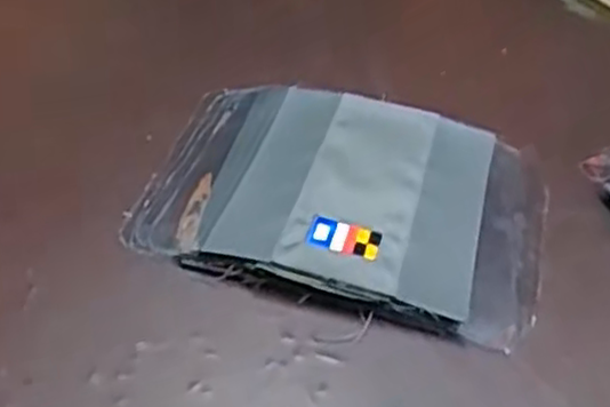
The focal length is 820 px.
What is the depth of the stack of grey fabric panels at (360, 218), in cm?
61.0
